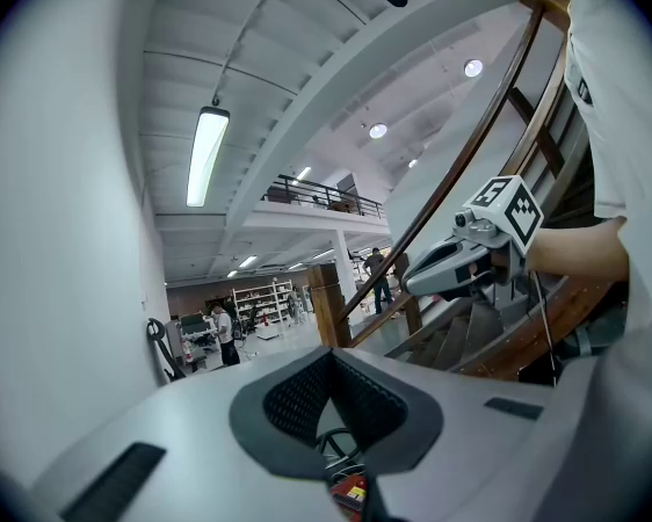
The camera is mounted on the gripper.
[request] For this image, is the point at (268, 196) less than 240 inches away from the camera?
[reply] Yes
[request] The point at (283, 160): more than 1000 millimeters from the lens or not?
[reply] Yes
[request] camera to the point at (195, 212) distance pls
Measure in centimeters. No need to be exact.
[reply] Around 229 centimeters.
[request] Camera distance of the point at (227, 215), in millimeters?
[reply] The depth is 2539 millimeters.
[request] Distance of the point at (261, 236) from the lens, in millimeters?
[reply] It's about 4033 millimeters away.
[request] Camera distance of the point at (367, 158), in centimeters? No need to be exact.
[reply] It's about 612 centimeters away.
